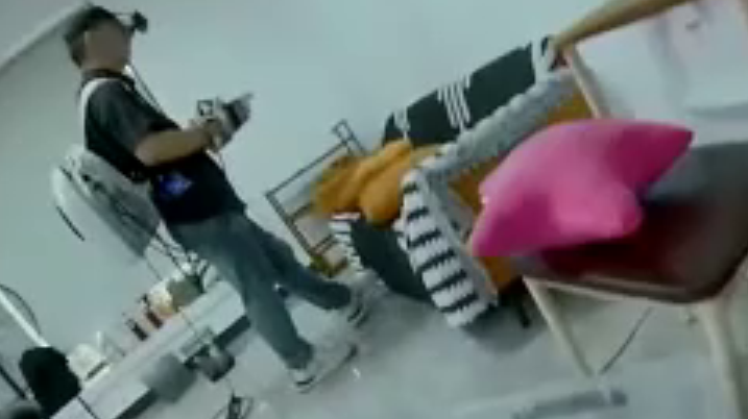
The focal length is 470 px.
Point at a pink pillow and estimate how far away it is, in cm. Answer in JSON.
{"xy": [571, 182], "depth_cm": 56.2}
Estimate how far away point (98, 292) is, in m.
2.863
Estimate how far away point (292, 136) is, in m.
3.063
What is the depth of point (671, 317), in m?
1.019
